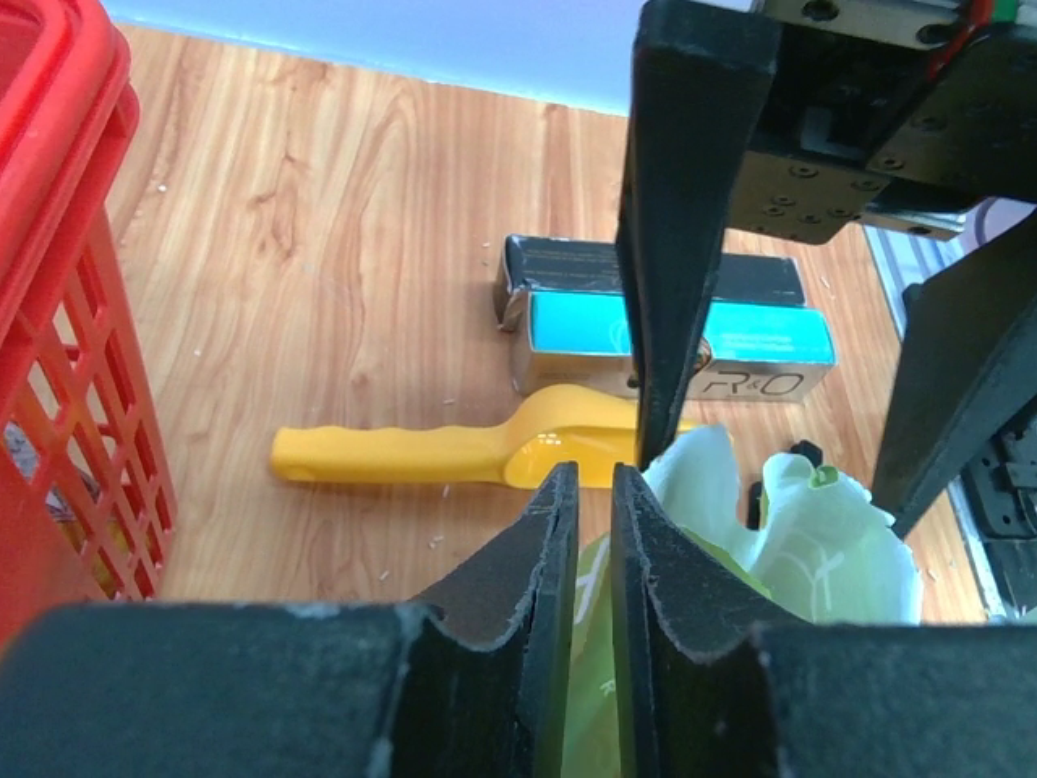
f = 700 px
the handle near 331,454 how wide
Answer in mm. 26 mm
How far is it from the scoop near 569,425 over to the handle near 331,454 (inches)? 4.5 in
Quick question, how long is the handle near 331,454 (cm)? 11.2 cm
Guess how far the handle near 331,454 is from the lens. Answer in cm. 33.5 cm
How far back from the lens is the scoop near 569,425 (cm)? 34.2 cm
